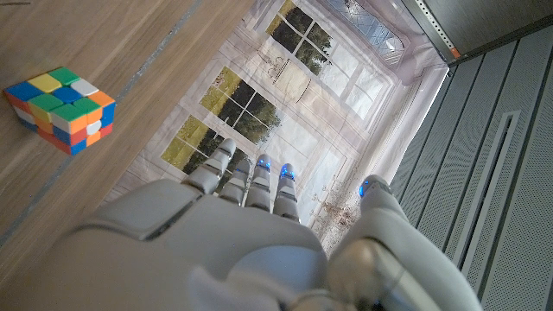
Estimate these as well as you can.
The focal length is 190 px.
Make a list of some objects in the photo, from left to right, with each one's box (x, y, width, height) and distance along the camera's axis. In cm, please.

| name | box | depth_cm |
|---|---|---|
| printed window backdrop | [162, 116, 89, 77] | 60.8 |
| printed window backdrop | [200, 67, 81, 79] | 64.5 |
| printed window backdrop | [266, 0, 115, 118] | 71.7 |
| printed window backdrop | [327, 0, 77, 65] | 83.4 |
| gray perforated metal panel | [390, 67, 66, 134] | 170.8 |
| gray perforated metal panel | [401, 56, 81, 170] | 151.7 |
| gray perforated metal panel | [418, 42, 98, 207] | 133.0 |

